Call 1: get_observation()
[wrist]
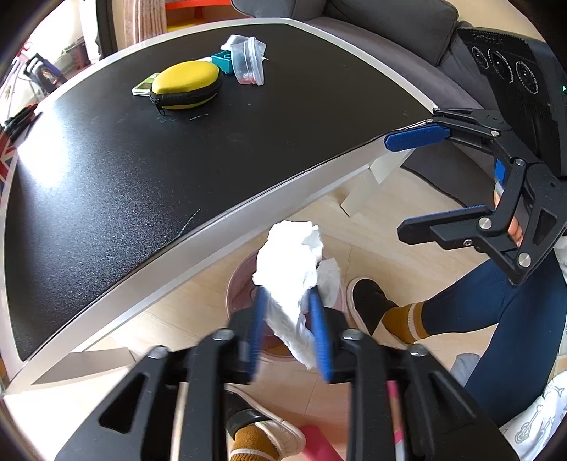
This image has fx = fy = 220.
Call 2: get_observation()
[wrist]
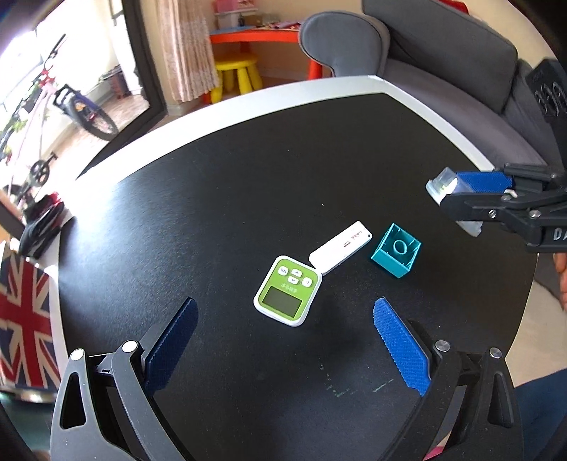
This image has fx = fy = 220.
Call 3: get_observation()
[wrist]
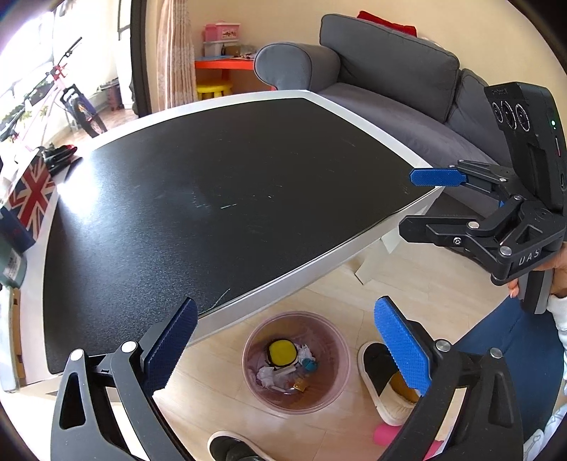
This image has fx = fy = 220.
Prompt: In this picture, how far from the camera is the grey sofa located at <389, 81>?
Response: 85.0 centimeters

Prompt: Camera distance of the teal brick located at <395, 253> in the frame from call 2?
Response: 15.7 centimeters

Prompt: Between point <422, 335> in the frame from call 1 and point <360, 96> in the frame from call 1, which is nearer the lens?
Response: point <360, 96> in the frame from call 1

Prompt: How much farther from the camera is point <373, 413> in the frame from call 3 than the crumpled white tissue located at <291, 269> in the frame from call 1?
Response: 30.2 centimeters

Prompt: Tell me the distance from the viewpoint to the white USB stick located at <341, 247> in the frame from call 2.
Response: 17.1 centimeters

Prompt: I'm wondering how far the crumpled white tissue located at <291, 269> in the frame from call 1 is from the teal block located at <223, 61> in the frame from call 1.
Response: 24.4 centimeters

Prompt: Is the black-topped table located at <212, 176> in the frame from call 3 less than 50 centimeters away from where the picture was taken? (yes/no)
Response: yes

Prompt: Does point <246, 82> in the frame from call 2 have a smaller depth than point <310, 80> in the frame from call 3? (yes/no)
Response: no

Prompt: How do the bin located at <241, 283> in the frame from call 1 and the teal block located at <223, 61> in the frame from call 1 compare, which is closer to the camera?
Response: the teal block

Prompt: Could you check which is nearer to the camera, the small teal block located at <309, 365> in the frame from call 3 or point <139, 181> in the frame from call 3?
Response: point <139, 181> in the frame from call 3

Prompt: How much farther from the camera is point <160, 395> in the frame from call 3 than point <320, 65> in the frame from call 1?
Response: 13.9 centimeters

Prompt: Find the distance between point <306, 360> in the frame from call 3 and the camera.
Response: 50.9 centimeters

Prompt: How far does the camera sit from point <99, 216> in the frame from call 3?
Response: 21.4 centimeters

